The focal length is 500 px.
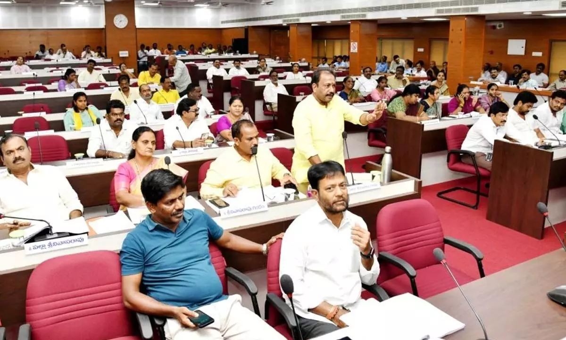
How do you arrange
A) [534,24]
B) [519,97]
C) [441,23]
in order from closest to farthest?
1. [519,97]
2. [534,24]
3. [441,23]

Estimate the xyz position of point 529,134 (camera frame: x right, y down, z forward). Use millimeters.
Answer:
(2723, -393, 5535)

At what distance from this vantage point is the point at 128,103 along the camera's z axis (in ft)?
23.8

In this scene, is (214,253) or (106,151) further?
(106,151)

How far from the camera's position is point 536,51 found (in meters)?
13.5

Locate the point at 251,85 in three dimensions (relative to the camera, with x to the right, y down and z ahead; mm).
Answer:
(-582, -1570, 9289)

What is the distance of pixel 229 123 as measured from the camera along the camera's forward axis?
5188 mm

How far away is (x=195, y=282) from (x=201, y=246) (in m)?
0.18

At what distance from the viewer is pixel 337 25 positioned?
1945 centimetres

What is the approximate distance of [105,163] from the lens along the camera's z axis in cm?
409

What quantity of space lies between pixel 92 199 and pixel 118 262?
195cm

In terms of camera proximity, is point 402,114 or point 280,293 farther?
point 402,114

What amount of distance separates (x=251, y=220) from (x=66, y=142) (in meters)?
2.90

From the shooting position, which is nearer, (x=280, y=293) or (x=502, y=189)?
(x=280, y=293)

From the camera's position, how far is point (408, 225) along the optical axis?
2.84 meters

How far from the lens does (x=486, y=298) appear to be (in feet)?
6.81

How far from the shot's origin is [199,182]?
12.5 ft

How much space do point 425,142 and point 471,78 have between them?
5724 millimetres

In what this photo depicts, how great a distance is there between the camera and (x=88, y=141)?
477cm

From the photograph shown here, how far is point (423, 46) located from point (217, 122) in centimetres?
1296

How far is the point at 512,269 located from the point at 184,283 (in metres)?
1.53

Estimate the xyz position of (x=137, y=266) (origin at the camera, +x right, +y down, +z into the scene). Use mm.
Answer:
(-634, 422, 2191)

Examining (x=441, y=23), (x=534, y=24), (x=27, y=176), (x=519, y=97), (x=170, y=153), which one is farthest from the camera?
(x=441, y=23)
